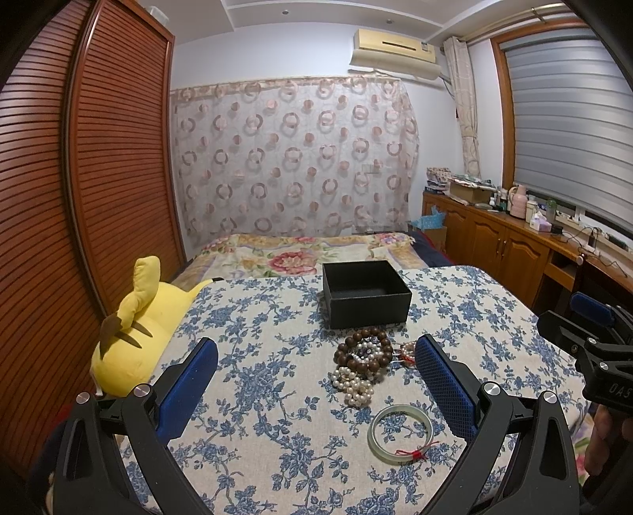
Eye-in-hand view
the point at <416, 111> depth (from camera): 6.2 feet
the point at <166, 316> distance from viewpoint: 1.8 feet
the point at <183, 193> depth from viewpoint: 6.5 feet
Distance (the point at <278, 227>, the point at <263, 232>): 0.5 feet
